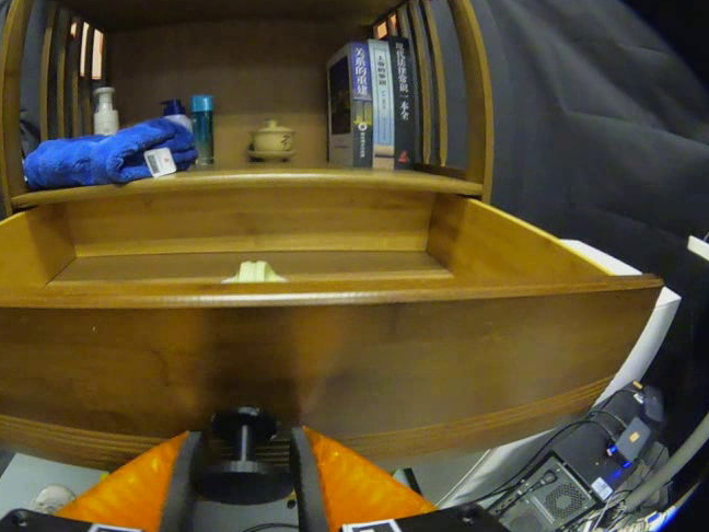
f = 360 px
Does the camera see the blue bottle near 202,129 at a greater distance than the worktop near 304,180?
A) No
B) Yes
B)
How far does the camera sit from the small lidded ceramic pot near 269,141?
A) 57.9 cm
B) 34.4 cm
A)
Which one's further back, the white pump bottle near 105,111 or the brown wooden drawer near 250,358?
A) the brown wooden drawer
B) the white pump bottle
B)
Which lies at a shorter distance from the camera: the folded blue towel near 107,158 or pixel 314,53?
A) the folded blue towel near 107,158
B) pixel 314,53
A)
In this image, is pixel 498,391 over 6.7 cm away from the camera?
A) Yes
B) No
A)
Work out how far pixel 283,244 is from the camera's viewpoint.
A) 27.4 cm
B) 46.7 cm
B)
